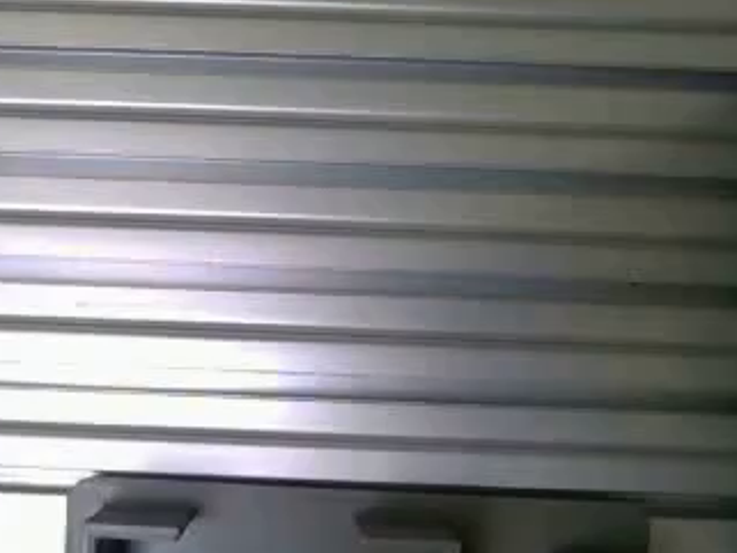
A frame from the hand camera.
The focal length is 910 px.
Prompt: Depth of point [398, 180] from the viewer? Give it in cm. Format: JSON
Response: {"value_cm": 34.9}

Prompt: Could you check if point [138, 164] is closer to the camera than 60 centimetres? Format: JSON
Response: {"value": true}

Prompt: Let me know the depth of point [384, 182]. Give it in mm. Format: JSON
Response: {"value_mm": 349}

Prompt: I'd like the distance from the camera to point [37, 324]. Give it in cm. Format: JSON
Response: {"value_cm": 33.5}

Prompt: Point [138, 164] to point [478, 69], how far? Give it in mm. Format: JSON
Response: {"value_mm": 132}

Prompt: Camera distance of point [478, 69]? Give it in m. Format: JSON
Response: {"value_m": 0.356}

